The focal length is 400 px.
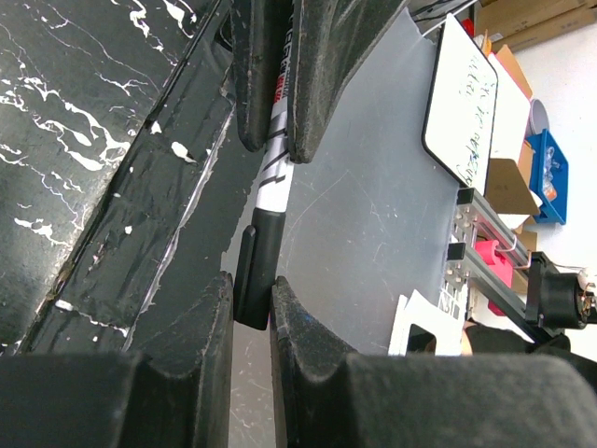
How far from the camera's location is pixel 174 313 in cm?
34.3

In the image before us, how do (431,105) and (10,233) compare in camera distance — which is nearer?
(10,233)

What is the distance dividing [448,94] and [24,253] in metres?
0.69

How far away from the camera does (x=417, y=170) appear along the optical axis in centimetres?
65.3

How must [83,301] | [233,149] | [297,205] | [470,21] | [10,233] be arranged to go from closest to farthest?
[10,233] → [83,301] → [233,149] → [297,205] → [470,21]

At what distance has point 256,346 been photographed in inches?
15.71

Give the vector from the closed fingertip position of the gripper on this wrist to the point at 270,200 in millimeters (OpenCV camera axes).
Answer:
(8, -27, -21)

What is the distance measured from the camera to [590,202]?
2.28 m

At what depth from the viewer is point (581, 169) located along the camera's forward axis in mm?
2391

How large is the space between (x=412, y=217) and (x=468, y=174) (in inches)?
8.08

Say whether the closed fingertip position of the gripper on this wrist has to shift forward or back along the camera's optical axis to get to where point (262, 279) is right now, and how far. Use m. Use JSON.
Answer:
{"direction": "back", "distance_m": 0.020}

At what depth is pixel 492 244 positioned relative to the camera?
780mm

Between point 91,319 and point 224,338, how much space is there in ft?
0.84

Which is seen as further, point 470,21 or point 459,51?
point 470,21

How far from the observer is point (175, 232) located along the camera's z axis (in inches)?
13.90

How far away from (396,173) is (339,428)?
0.60m

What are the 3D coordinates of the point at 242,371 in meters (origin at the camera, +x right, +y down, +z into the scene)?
(-0.054, 0.143, 0.385)

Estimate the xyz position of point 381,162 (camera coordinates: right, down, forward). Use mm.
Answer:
(115, -86, 585)

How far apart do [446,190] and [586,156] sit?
2.20m

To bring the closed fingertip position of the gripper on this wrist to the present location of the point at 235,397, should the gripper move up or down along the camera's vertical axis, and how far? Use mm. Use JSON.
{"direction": "down", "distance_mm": 146}

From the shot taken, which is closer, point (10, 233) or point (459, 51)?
point (10, 233)

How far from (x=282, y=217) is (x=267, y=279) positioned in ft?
0.07

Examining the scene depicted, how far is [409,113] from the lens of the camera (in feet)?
2.15

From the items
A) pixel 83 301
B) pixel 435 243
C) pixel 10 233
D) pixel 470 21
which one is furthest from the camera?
pixel 470 21

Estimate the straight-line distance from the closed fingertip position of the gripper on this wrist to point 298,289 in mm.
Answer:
306

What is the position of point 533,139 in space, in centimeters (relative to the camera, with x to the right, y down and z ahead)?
(119.9, -43.4, 219.0)

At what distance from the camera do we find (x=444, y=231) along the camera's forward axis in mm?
693
